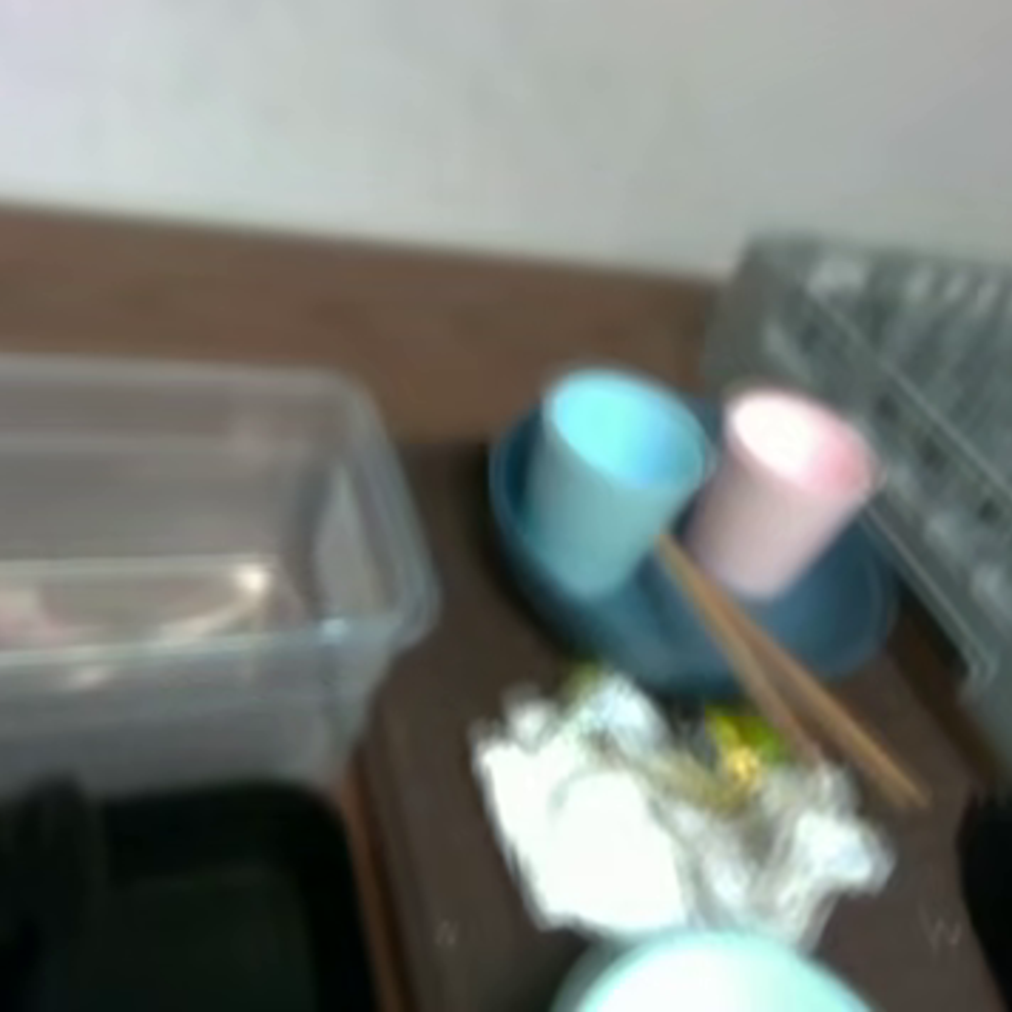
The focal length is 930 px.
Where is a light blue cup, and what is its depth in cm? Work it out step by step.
Pixel: (575, 510)
Opposite edges: (544, 432), (667, 528)
Apparent span = √((667 - 544)² + (528 - 432)²) = 156 px
Physical span ≈ 7.1 cm
Distance from the camera = focal length × physical span / apparent span = 930 × 7.1 / 156 = 42.3 cm
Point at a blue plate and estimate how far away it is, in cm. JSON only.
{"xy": [828, 618], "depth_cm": 44.7}
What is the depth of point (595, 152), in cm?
68.2
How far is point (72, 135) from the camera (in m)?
0.562
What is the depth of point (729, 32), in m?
0.652
